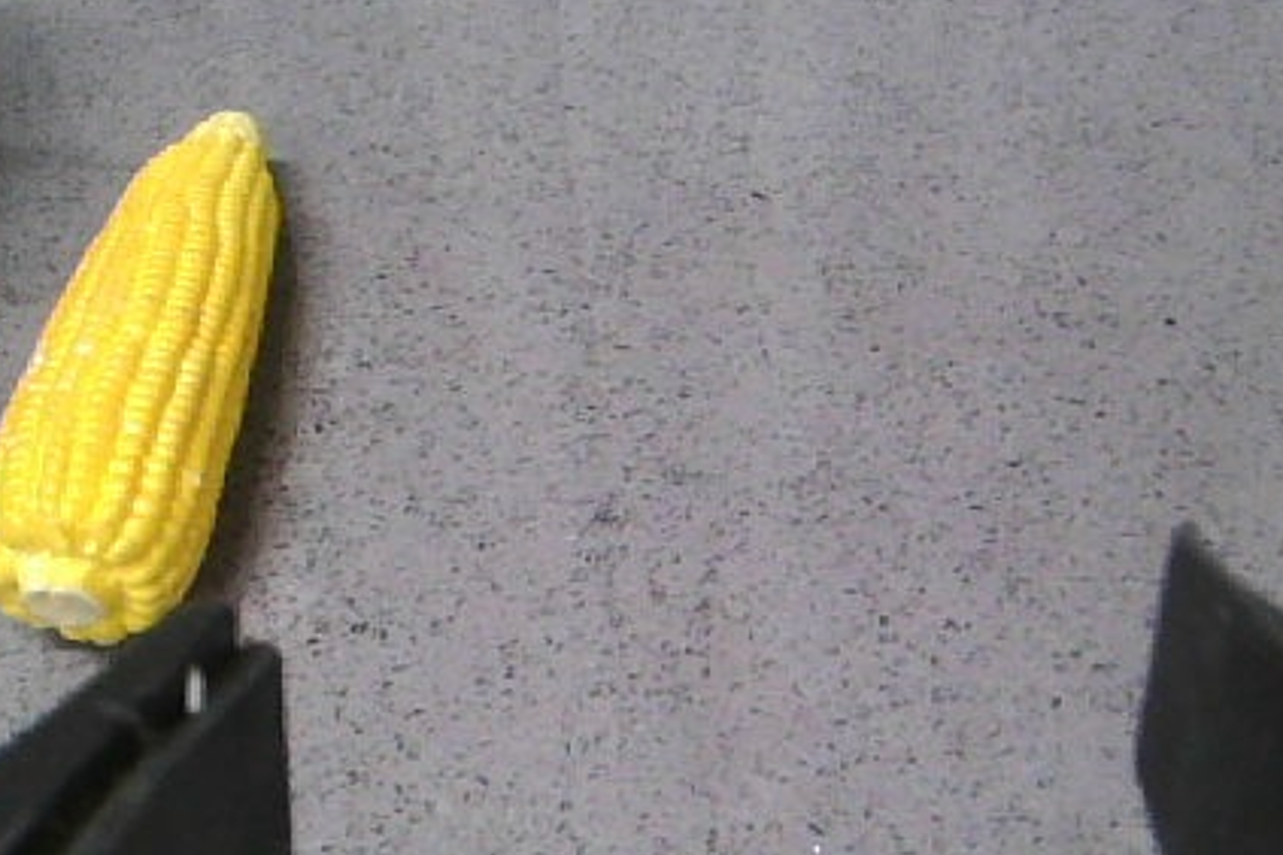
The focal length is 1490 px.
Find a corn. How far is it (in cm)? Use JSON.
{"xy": [89, 523], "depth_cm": 31.9}
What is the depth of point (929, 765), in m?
0.317
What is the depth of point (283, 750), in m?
0.117
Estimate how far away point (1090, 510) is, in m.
0.367
